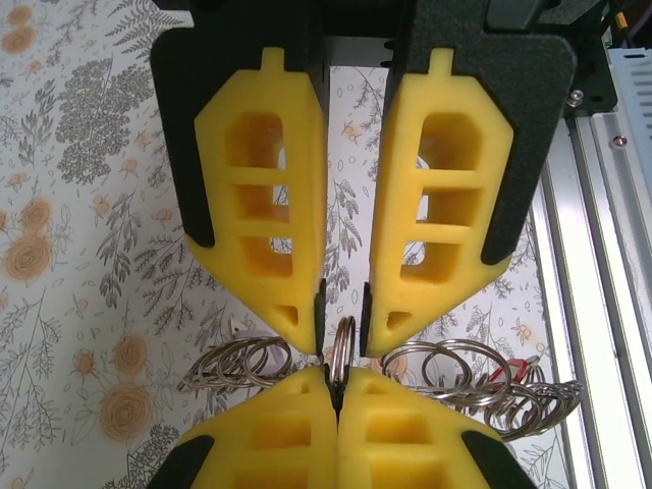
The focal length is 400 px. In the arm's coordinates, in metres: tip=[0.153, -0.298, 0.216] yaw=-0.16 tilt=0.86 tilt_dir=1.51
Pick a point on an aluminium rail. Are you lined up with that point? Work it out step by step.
Aluminium rail: pixel (601, 255)
Going straight down, the gripper lands at: (373, 404)
Offset right in the picture: about 0.177 m
Offset up in the picture: about 0.101 m
Picture right, in the arm's axes = (cos(yaw), sin(yaw)) = (cos(-0.16), sin(-0.16)) = (0.987, -0.159)
Picture up, in the arm's axes = (-sin(yaw), cos(yaw)) = (0.159, 0.987)
Move = offset right * picture right + offset up * picture up = 0.177 * (0.987, -0.159) + 0.101 * (0.159, 0.987) = (0.191, 0.072) m
New position = tip + move = (0.153, -0.298) + (0.191, 0.072) = (0.344, -0.226) m
Distance to move = sqrt(0.191^2 + 0.072^2) = 0.204 m
Lined up (within 0.02 m)? 0.204 >= 0.02, so no
